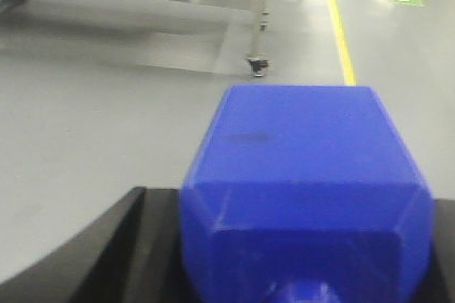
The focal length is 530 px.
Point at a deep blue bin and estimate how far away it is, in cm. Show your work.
Location: (306, 203)
Edges: (182, 236), (429, 236)
Span in pixels = 429 - 182 = 247 px
Actual span ~ 4.3 cm
Distance from the camera = focal length * actual span / span in pixels = 530 * 4.3 / 247 = 9.2 cm
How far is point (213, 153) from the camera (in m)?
0.10
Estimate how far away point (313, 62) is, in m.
2.80
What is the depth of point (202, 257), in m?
0.09
